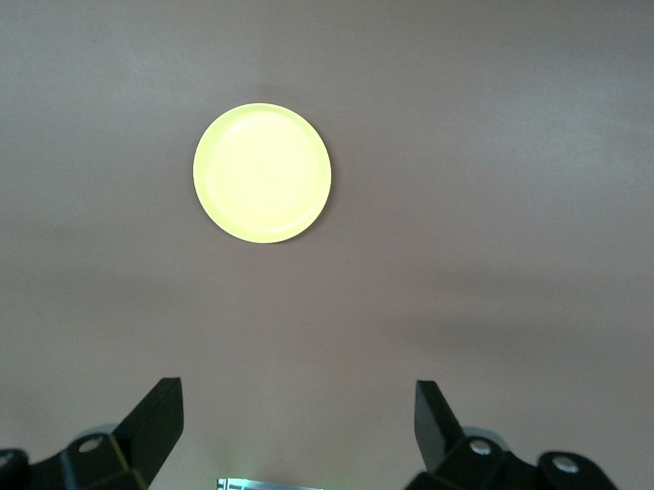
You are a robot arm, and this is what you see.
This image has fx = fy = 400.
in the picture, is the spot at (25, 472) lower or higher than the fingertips lower
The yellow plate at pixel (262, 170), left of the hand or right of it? left
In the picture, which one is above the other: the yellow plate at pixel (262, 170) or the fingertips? the yellow plate at pixel (262, 170)
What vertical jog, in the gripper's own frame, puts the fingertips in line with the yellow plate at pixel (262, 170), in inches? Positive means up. 4.7
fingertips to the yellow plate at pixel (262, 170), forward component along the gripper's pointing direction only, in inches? 15.4
